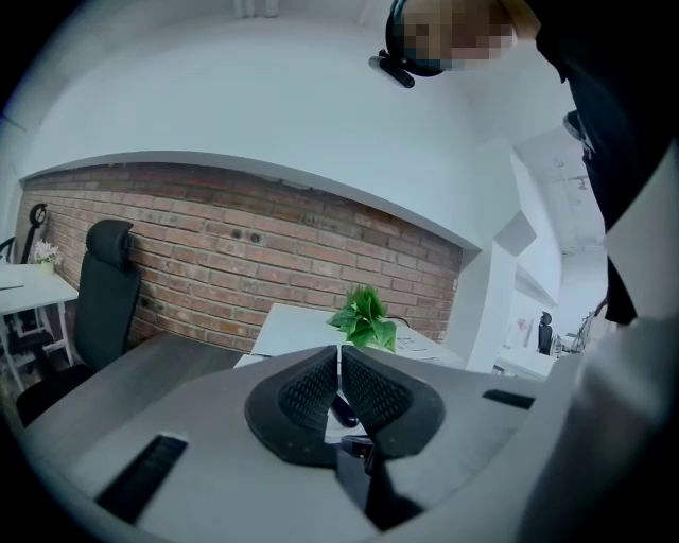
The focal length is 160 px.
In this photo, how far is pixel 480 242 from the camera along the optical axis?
684mm

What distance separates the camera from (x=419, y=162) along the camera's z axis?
555 millimetres

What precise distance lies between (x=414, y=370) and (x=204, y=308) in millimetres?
693

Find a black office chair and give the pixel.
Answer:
[101,286]

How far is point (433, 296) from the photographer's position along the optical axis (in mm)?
768

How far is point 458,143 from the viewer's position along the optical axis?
25.19 inches

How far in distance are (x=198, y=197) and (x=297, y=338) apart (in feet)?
2.093

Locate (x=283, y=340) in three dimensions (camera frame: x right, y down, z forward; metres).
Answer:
(-0.095, 0.124, 0.257)

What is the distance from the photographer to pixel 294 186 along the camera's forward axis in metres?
0.557

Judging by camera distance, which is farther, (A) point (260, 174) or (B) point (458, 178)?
(B) point (458, 178)

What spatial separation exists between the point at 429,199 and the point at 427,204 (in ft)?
0.085

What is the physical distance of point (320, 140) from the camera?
1.464ft

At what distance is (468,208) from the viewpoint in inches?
25.54

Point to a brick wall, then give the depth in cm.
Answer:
(233, 255), 51.9 cm

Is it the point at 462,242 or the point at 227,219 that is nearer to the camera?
the point at 227,219

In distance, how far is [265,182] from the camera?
530 mm

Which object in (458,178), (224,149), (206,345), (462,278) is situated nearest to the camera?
(224,149)

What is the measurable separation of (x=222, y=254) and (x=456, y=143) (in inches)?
50.08

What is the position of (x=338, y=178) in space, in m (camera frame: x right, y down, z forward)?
(0.001, -0.291, 0.468)
